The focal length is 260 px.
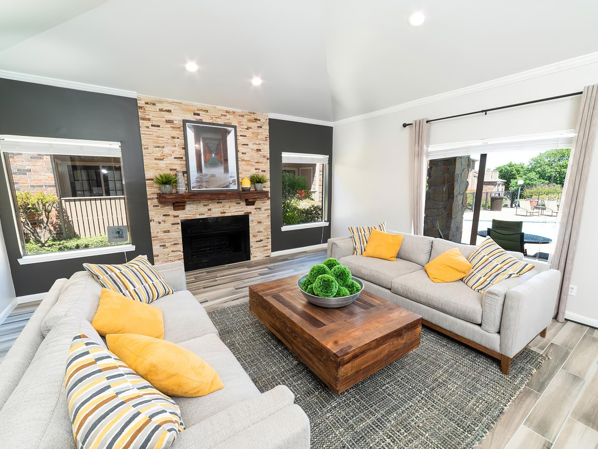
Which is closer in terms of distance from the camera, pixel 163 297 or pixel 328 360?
pixel 328 360

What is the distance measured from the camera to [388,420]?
166 centimetres

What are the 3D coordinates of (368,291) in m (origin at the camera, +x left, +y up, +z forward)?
(-0.78, -0.75, 2.98)

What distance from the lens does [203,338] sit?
5.76ft

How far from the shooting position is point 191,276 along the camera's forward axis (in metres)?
4.18

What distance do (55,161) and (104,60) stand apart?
148 cm

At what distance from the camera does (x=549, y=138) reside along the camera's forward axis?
2896 mm

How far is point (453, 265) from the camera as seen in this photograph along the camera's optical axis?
8.81ft

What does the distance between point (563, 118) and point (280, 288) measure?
11.2ft

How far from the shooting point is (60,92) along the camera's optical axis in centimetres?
324

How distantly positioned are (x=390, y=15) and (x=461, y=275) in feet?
8.45

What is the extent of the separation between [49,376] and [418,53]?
153 inches

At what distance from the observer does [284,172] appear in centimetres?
525

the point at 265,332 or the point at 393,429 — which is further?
the point at 265,332

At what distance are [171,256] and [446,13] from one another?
458 centimetres

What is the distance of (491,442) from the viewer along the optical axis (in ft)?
4.99

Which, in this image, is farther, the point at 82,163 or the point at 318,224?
the point at 318,224

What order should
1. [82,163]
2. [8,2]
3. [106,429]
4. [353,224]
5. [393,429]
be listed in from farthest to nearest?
[353,224]
[82,163]
[8,2]
[393,429]
[106,429]

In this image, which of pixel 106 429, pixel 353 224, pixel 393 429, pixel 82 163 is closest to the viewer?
pixel 106 429

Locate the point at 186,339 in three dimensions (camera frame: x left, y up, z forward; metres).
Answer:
(0.75, -0.77, 1.76)

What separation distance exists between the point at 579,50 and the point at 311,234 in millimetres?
4456

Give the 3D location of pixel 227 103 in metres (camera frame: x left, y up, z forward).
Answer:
(1.14, 1.92, 4.20)

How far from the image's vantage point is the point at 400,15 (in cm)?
245
